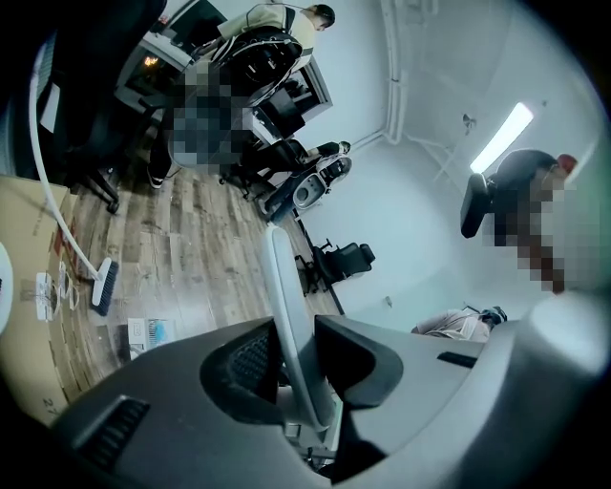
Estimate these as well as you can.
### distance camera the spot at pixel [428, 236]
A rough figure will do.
228 cm.

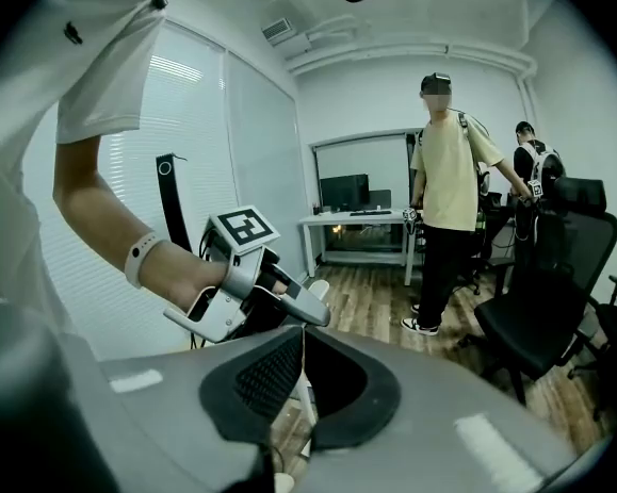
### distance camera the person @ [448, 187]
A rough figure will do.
73 cm.

